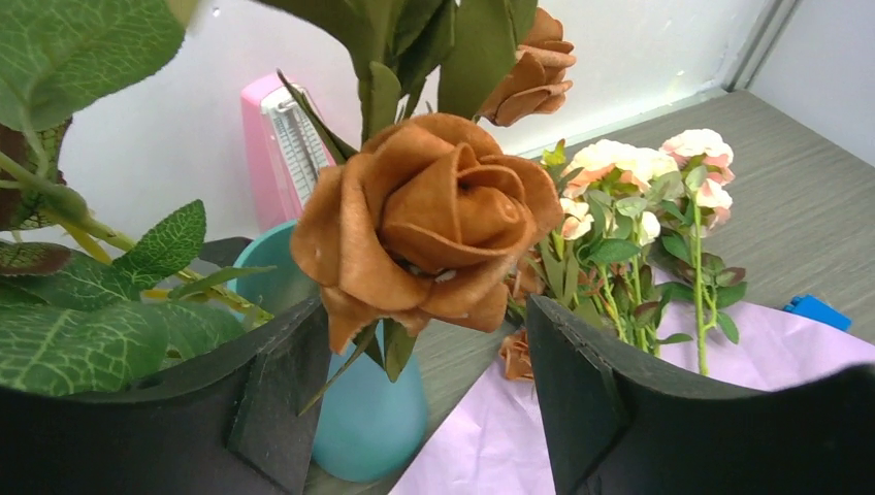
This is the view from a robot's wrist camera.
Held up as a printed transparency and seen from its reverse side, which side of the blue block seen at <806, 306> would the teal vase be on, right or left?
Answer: right
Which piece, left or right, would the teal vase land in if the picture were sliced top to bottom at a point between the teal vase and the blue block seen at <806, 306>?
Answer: left
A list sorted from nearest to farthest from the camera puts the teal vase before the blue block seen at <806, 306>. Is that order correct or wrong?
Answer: correct
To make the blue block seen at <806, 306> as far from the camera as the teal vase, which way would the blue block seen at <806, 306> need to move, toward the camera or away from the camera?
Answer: toward the camera
